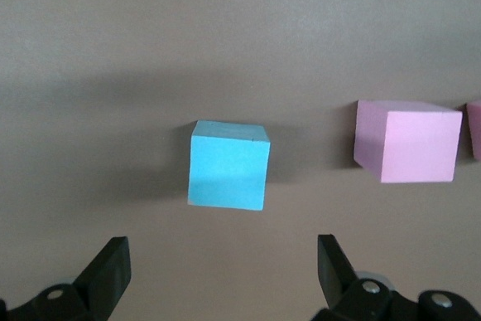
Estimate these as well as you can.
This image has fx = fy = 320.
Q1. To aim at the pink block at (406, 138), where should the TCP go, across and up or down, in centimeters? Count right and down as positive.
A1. (13.9, -3.7)

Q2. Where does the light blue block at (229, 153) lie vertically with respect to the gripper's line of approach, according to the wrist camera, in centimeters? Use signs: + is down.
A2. -2.7

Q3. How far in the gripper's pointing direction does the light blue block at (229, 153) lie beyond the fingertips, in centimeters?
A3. 8.8

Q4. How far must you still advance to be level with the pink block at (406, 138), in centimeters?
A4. 9.3

